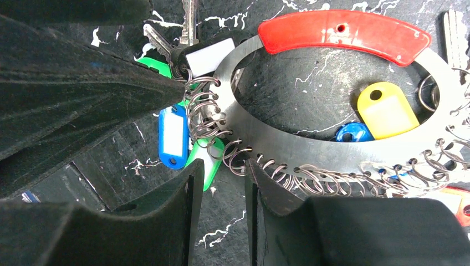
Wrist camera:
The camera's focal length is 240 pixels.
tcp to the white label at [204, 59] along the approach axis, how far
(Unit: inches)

1.7 inches

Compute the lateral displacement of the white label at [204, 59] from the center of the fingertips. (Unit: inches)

0.4 inches to the left

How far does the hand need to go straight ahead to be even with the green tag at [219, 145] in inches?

0.5 inches

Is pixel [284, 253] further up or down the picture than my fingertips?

down

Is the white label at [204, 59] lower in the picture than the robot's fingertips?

no

